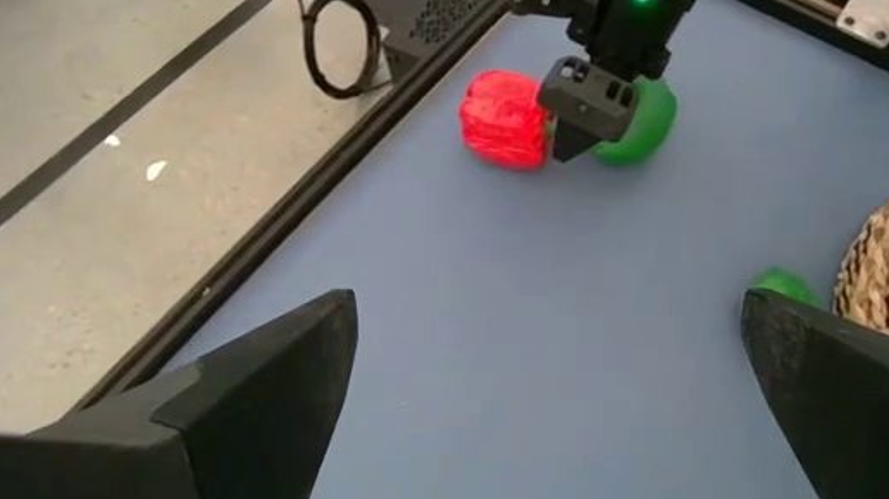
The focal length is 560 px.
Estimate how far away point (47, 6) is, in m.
1.749
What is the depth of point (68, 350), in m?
1.287
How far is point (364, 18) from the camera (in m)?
1.512
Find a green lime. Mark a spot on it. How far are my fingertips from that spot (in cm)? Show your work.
Where the fingertips would meet: pixel (548, 316), depth ≈ 11.0 cm
Green lime: pixel (652, 100), depth ≈ 45.2 cm
Ahead = object depth - fingertip depth = 45.2 - 11.0 = 34.2 cm
Right of the fingertips ≈ 11.6 cm
Down from the fingertips ≈ -11.5 cm
Straight-line distance = sqrt(ahead^2 + right^2 + down^2) = sqrt(34.2^2 + 11.6^2 + (-11.5)^2) = 37.9 cm
